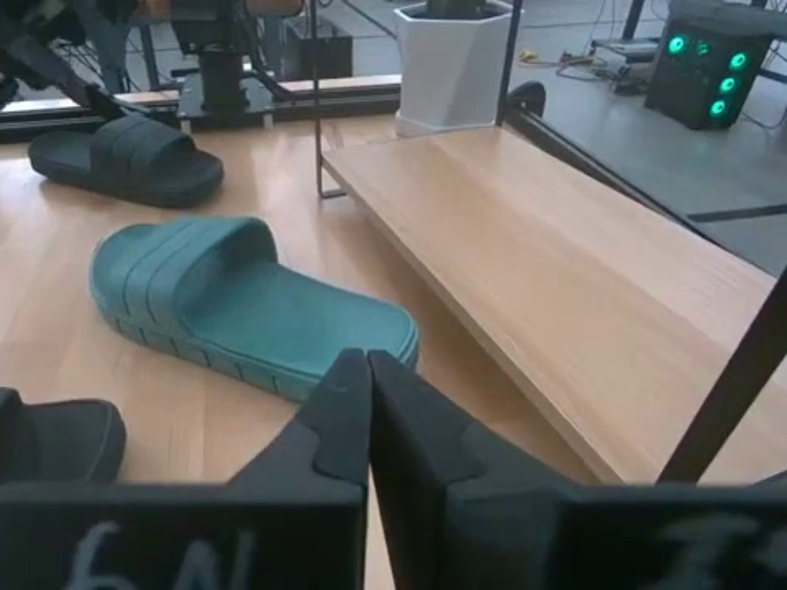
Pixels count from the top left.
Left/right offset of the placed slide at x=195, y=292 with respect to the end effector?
Compared with the fingertips, the placed slide at x=195, y=292 sits off to the side by 94mm left.
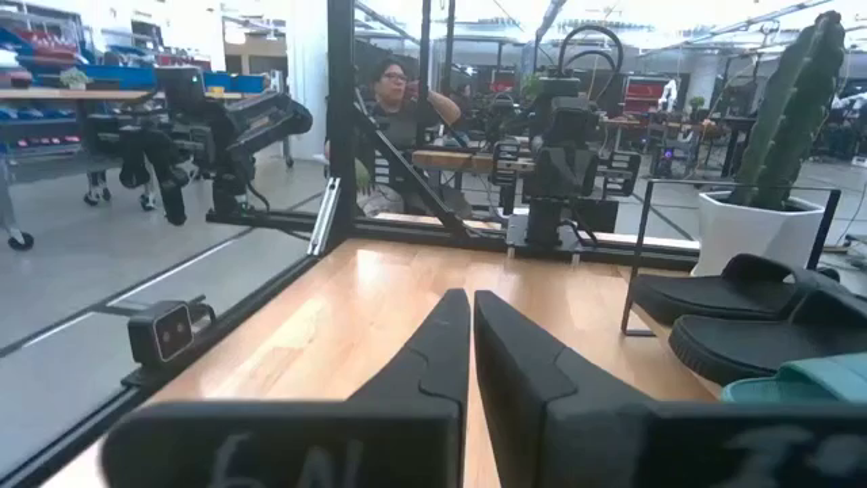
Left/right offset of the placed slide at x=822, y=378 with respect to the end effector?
Compared with the fingertips, the placed slide at x=822, y=378 sits off to the side by 231mm right.
